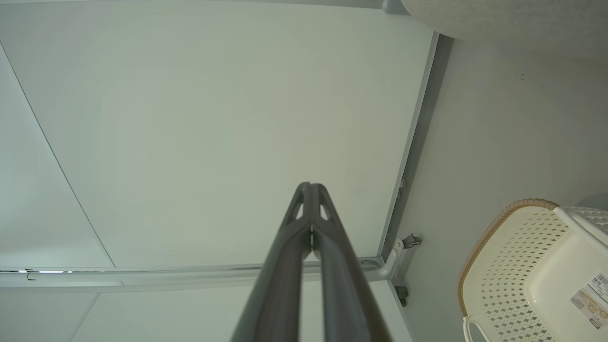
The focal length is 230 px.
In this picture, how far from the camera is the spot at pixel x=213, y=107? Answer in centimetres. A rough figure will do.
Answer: The camera is 69 centimetres from the spot at pixel x=213, y=107.
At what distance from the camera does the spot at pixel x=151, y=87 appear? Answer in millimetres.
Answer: Around 643 millimetres.
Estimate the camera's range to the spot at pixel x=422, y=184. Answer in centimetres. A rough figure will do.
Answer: I'd say 83 centimetres.
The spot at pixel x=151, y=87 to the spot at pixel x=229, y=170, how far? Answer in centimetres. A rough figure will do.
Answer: It's about 33 centimetres.
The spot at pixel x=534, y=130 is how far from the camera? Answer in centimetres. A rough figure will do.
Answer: Looks like 44 centimetres.
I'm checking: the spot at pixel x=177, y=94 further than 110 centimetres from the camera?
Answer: Nope
